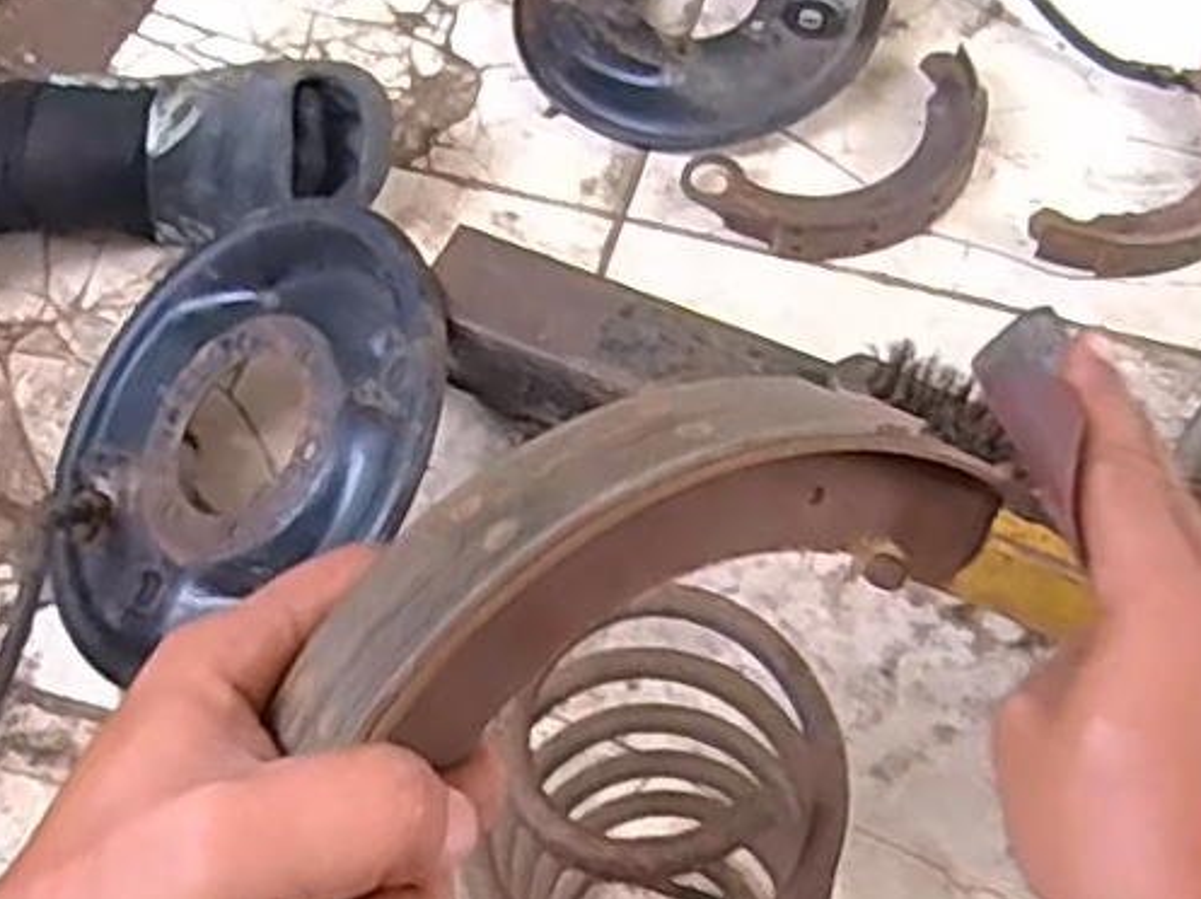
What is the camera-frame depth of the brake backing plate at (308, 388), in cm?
76.6
